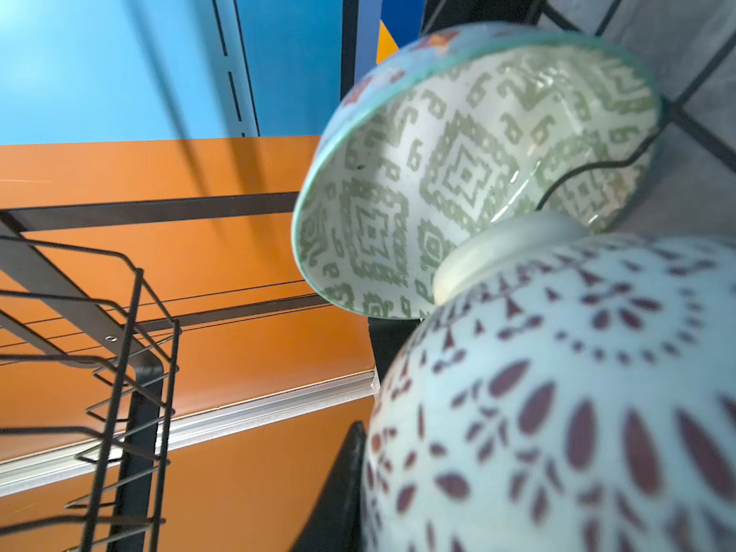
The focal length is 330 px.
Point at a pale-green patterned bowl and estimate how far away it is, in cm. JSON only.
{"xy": [496, 105], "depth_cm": 11.9}
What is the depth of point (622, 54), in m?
0.073
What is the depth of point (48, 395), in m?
0.460
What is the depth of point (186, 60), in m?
0.209
